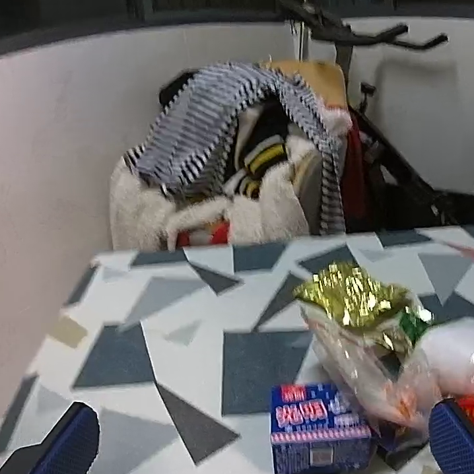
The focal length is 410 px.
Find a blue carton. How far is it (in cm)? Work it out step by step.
Position in the image: (319, 436)
Endpoints: (271, 431), (370, 427)
Size in pixels = sqrt((370 - 271)^2 + (431 - 427)^2) = 99 px
True size: about 8.1 cm
Distance = focal length * true size / size in pixels = 410 * 8.1 / 99 = 33.5 cm
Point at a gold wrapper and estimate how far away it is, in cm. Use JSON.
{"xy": [352, 298], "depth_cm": 52.6}
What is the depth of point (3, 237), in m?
0.94
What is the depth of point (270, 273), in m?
0.64
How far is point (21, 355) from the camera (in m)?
1.07
